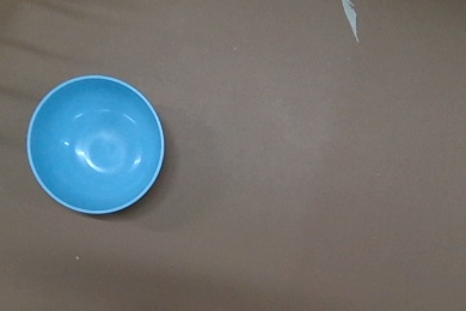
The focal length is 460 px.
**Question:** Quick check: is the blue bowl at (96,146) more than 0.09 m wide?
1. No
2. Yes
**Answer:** 2.

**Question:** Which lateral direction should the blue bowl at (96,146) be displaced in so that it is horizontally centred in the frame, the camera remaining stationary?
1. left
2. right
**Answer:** 2.

